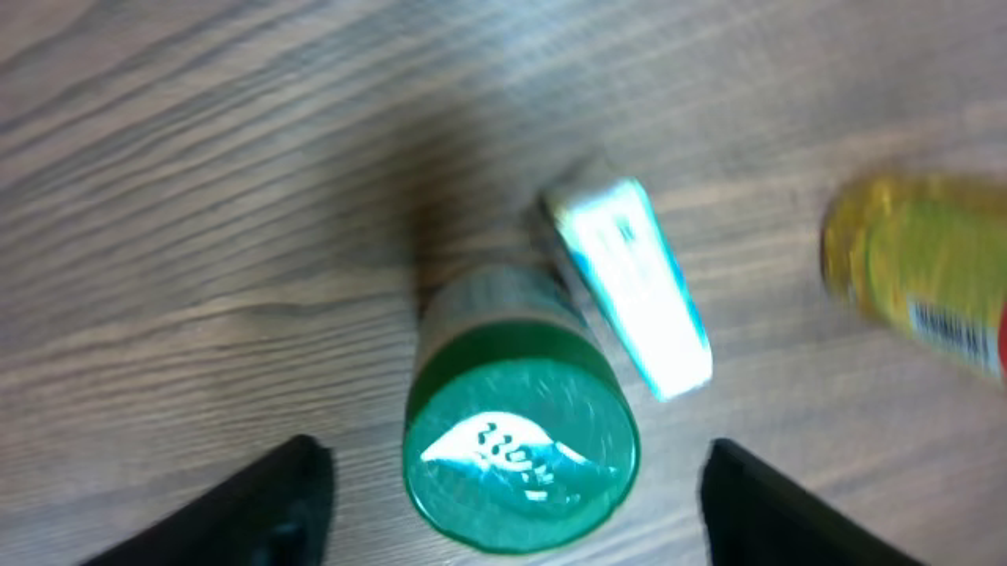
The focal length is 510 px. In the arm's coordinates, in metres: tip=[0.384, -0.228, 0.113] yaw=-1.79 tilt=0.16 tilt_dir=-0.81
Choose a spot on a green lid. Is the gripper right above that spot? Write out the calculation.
Green lid: at (523, 441)
Spot straight below the gripper: (489, 379)
Error right in the picture: about 0.009 m
Error up in the picture: about -0.017 m
Picture right, in the arm's axes = (cos(yaw), sin(yaw)) = (cos(-1.79), sin(-1.79)) = (-0.217, -0.976)
Picture up, in the arm's axes = (-sin(yaw), cos(yaw)) = (0.976, -0.217)
Move = error right * picture right + error up * picture up = 0.009 * (-0.217, -0.976) + (-0.017) * (0.976, -0.217) = (-0.019, -0.005) m
New position = tip + move = (0.384, -0.228) + (-0.019, -0.005) = (0.365, -0.233) m
Length of the move = sqrt((-0.019)^2 + (-0.005)^2) = 0.01965 m
Lined up (within 0.02 m)? 0.01965 < 0.02, so yes
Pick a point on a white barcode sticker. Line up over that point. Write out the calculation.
White barcode sticker: at (963, 337)
Spot straight below the gripper: (489, 379)
Error right in the picture: about 0.150 m
Error up in the picture: about -0.003 m
Picture right, in the arm's axes = (cos(yaw), sin(yaw)) = (cos(-1.79), sin(-1.79)) = (-0.217, -0.976)
Picture up, in the arm's axes = (-sin(yaw), cos(yaw)) = (0.976, -0.217)
Move = error right * picture right + error up * picture up = 0.150 * (-0.217, -0.976) + (-0.003) * (0.976, -0.217) = (-0.035, -0.146) m
New position = tip + move = (0.384, -0.228) + (-0.035, -0.146) = (0.349, -0.374) m
Length of the move = sqrt((-0.035)^2 + (-0.146)^2) = 0.150 m
Lined up to begin with (within 0.02 m)? 0.150 >= 0.02, so no
